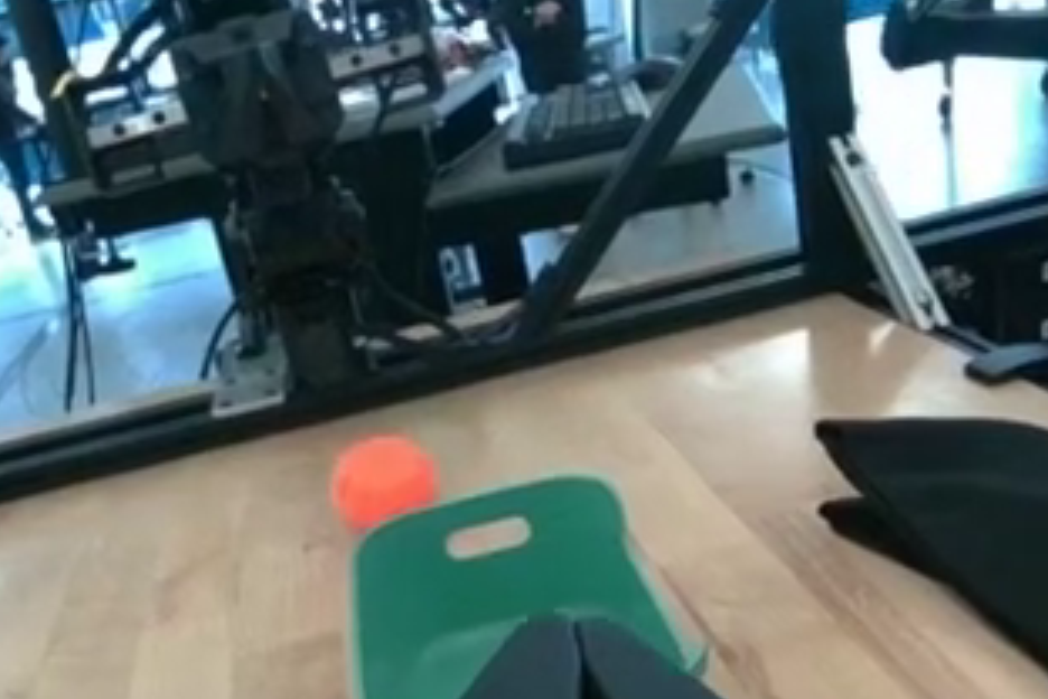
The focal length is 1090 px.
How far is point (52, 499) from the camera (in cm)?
69.1
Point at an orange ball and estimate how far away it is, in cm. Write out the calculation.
Position in the image: (387, 468)
Edge pixels: (334, 497), (432, 460)
Size in pixels = √((432 − 334)² + (497 − 460)²) = 105 px
True size ≈ 5.2 cm
Depth = focal length × true size ÷ size in pixels = 1090 × 5.2 ÷ 105 = 54.0 cm
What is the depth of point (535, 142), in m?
1.056
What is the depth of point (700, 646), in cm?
39.9
